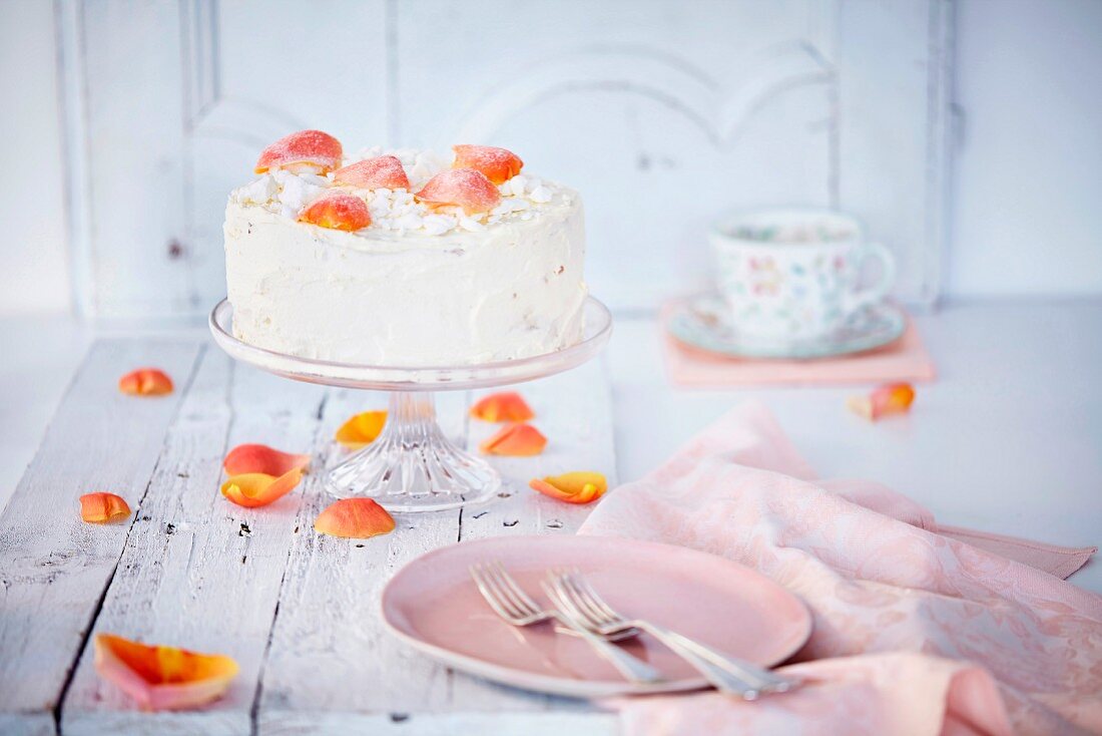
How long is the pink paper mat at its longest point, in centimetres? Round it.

20 centimetres

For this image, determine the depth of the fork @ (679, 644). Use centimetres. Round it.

100 centimetres

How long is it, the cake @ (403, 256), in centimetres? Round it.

20 centimetres

